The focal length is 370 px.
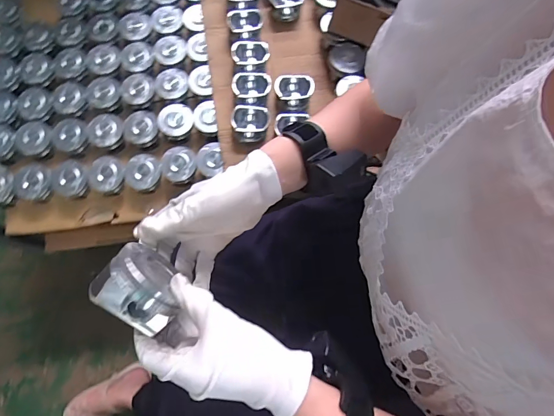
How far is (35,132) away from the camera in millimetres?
718

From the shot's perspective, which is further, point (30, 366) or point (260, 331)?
point (30, 366)

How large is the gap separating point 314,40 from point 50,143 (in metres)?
0.614

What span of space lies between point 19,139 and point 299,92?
0.587 meters

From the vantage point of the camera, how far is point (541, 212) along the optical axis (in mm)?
223

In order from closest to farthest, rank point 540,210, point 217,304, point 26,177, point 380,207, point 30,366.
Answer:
1. point 540,210
2. point 217,304
3. point 380,207
4. point 26,177
5. point 30,366

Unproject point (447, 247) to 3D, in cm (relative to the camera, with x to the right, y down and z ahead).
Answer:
(12.4, 2.9, 28.5)

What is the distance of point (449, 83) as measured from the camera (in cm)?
27.8

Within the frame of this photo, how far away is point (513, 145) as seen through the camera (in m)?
0.224

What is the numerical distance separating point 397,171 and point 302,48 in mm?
598

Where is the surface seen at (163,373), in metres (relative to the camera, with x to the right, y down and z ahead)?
(-0.093, 0.134, 0.291)

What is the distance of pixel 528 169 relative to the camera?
222mm

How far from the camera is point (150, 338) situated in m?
0.307

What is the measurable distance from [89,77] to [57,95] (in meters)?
0.082

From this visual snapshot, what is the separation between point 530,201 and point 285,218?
1.103 ft

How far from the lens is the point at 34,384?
95.3cm

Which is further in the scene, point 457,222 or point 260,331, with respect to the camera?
point 260,331

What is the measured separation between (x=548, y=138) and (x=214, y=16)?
30.63 inches

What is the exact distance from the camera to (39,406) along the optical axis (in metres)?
0.941

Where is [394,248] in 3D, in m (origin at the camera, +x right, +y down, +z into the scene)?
(0.100, 0.035, 0.329)

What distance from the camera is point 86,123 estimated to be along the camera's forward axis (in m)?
0.750

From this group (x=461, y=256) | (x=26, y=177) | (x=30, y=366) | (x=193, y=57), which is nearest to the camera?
(x=461, y=256)

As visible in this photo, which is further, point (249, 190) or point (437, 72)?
point (249, 190)
